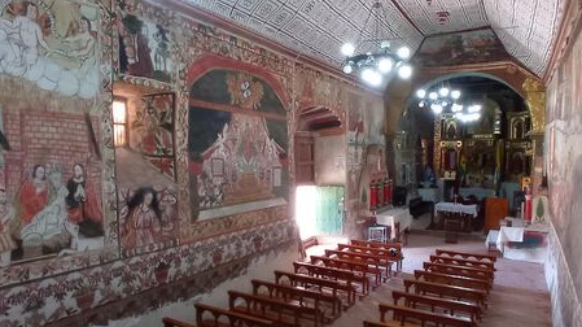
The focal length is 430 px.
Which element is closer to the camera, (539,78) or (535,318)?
(535,318)

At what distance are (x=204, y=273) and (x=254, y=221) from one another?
6.51ft

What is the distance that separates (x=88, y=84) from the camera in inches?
235

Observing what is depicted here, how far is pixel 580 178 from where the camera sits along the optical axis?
218 inches

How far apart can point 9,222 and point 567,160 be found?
8377 mm

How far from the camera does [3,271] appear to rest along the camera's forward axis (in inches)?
194

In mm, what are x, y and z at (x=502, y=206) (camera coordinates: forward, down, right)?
(17016, 1699, 8133)

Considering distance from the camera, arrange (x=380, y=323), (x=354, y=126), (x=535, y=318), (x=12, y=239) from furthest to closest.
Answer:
1. (x=354, y=126)
2. (x=535, y=318)
3. (x=380, y=323)
4. (x=12, y=239)

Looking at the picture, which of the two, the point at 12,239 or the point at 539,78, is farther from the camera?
the point at 539,78

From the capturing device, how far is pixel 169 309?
23.7 feet

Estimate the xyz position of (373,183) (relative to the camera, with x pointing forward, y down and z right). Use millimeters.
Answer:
(16240, 766, 3072)

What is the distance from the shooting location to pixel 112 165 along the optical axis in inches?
247

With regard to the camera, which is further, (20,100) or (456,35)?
(456,35)

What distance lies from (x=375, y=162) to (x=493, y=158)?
12922mm

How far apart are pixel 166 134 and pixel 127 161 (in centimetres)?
86

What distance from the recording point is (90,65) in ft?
19.7

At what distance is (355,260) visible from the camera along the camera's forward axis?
426 inches

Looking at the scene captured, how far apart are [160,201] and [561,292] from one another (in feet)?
21.8

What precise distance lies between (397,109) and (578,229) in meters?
12.9

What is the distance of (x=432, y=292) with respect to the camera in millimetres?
8609

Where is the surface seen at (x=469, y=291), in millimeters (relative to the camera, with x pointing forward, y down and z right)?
(8039, 2367, 3295)

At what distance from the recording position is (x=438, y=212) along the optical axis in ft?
58.2

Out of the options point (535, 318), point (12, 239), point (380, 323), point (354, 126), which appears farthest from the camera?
point (354, 126)
